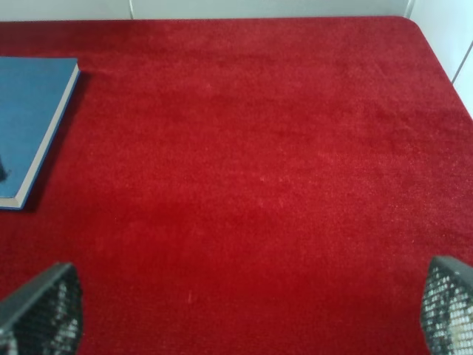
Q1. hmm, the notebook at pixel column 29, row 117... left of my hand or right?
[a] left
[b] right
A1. [a]

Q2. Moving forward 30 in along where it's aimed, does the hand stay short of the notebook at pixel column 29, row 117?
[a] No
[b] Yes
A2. [a]

